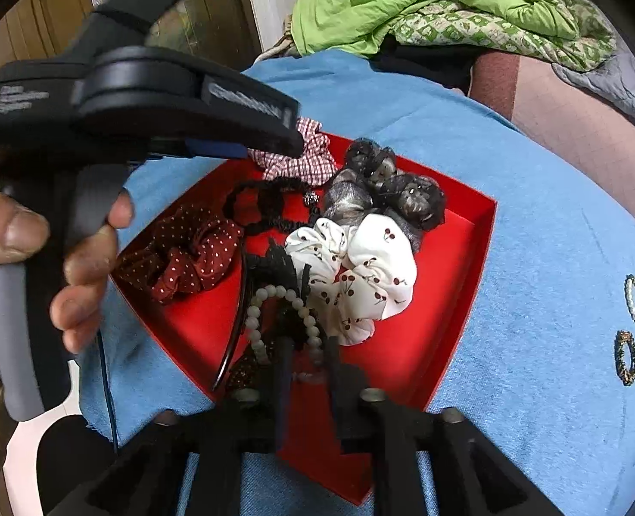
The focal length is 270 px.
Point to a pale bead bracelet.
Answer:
[284,318]

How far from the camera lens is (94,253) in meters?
0.075

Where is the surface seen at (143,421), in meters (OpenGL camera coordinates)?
(-0.123, -0.114, -0.130)

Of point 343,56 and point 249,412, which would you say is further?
point 343,56

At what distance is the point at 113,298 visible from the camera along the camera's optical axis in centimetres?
19.0

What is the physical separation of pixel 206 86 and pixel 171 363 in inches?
6.67

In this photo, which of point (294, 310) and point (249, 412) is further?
point (294, 310)

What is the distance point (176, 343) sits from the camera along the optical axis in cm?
15.5

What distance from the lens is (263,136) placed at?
0.316 feet

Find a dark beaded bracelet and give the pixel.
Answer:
(627, 363)

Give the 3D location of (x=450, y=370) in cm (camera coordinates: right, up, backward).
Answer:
(8.6, -7.0, -14.2)

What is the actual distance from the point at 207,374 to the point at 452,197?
9.29 inches

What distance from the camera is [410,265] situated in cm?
13.9

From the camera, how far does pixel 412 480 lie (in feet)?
0.131

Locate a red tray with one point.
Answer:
[452, 322]

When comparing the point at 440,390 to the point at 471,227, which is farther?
the point at 471,227

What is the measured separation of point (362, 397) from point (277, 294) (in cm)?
7.7

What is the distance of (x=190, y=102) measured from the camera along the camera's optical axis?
61 millimetres

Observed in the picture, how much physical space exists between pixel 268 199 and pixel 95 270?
6.22 inches

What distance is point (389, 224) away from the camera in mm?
145
